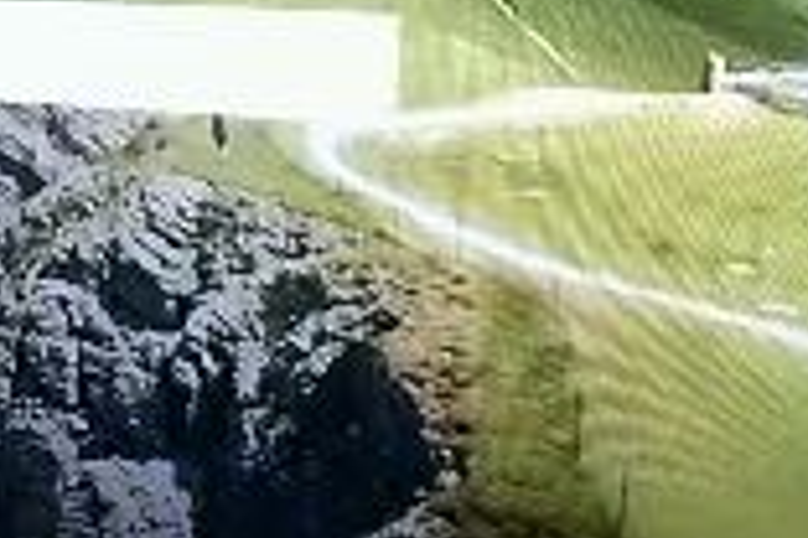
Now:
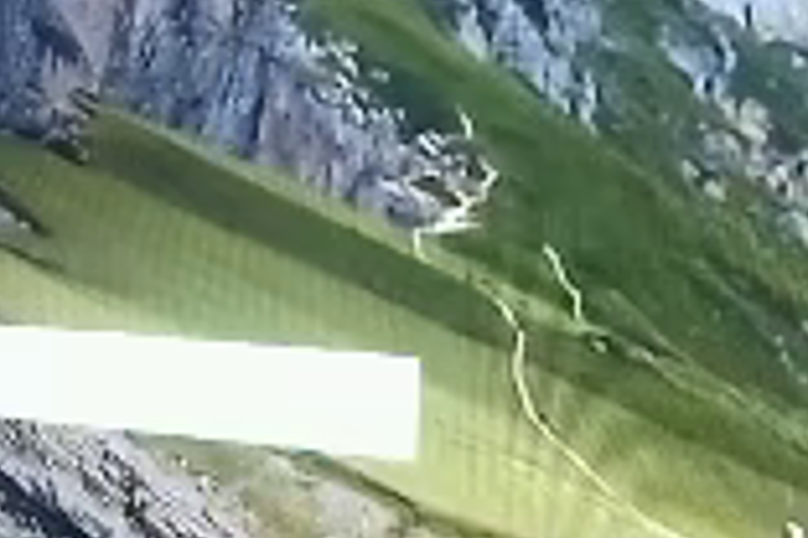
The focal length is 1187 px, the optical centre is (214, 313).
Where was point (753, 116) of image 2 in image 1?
out of view
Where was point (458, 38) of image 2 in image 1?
out of view
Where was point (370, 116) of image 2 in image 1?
out of view
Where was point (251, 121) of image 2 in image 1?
out of view
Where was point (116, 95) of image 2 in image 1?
out of view
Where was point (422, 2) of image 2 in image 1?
out of view
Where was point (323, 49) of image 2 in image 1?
out of view
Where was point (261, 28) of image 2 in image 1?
out of view
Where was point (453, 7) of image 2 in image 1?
out of view
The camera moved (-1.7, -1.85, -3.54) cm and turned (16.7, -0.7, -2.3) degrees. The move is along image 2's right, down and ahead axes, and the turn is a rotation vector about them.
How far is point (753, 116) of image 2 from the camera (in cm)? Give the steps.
Match in image 1: out of view, so can't triangulate
Depth ≈ 33.0 cm
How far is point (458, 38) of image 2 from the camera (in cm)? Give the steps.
Match in image 1: out of view, so can't triangulate
Depth ≈ 35.2 cm
